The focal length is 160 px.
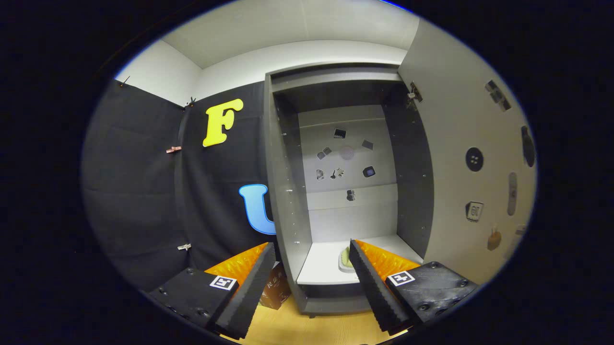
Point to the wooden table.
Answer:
(307,328)

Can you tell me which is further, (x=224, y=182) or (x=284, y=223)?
(x=224, y=182)

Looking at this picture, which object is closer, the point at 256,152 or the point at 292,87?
the point at 292,87

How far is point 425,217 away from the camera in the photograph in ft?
0.995

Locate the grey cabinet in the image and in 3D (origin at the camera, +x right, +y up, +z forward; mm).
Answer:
(288, 191), at (-55, -35, 367)

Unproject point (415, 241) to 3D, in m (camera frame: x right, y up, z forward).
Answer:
(0.302, -0.210, 0.349)

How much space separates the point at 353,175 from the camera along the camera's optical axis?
0.551 meters

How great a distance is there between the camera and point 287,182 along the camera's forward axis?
37.6 cm

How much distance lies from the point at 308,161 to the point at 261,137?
26.7 centimetres

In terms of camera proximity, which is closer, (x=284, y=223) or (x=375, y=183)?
(x=284, y=223)

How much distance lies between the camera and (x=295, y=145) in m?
0.501

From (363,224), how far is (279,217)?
0.375m

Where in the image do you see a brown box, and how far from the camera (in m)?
[276, 291], 0.399 m

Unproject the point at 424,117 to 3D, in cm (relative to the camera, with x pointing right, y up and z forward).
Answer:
(23.8, 14.8, 24.4)

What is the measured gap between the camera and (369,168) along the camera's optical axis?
21.33 inches

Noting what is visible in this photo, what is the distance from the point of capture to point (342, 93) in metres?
0.386

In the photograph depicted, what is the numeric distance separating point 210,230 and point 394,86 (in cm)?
102.4

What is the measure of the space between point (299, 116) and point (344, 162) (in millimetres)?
277

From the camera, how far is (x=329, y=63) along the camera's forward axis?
27.9cm

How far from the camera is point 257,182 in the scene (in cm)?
65.0
